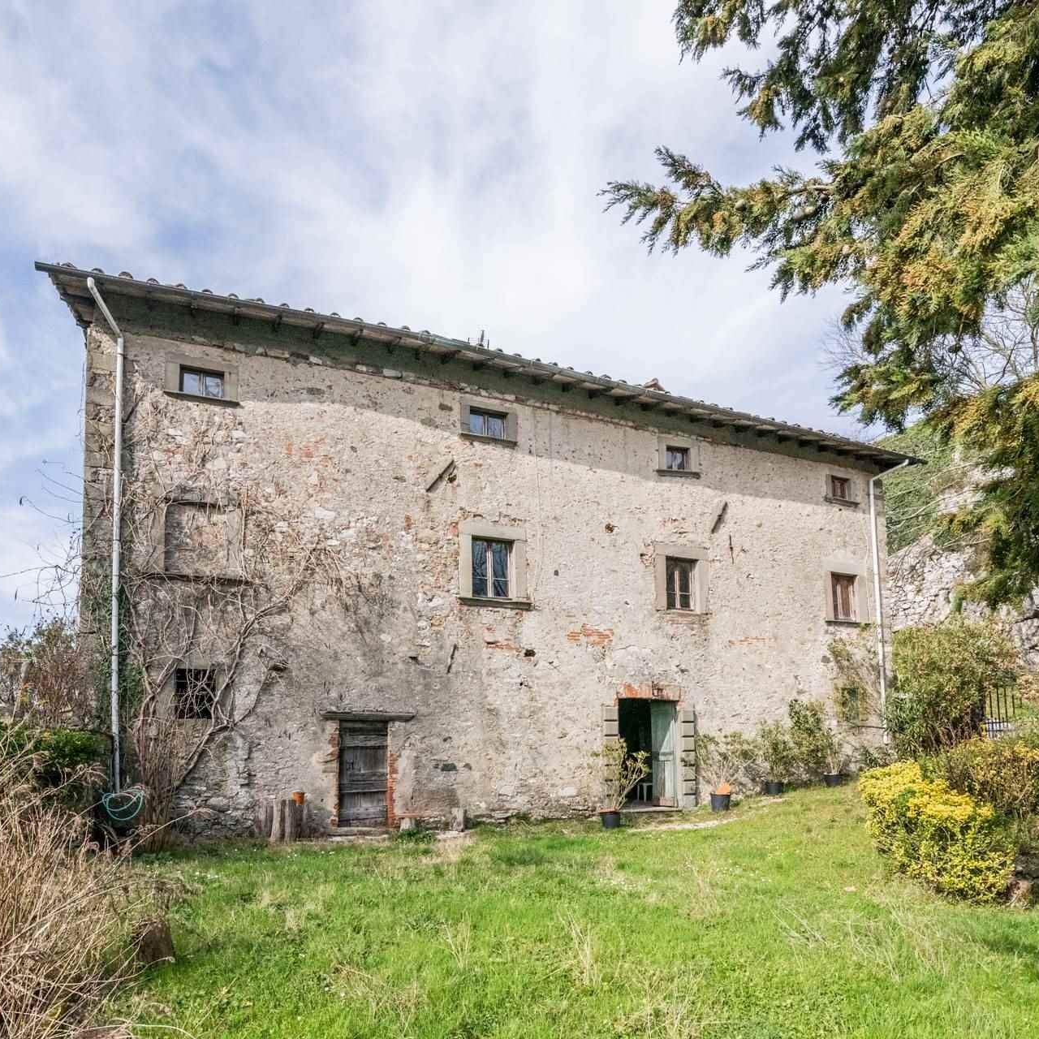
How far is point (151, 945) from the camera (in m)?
4.770
